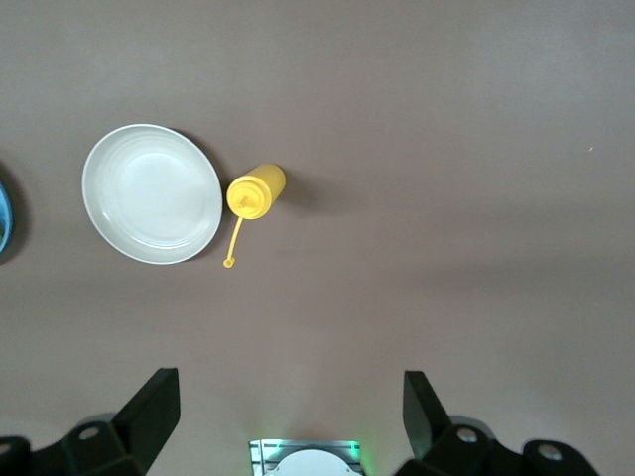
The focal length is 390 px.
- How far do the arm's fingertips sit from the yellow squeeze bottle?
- Close to 10.3 inches.
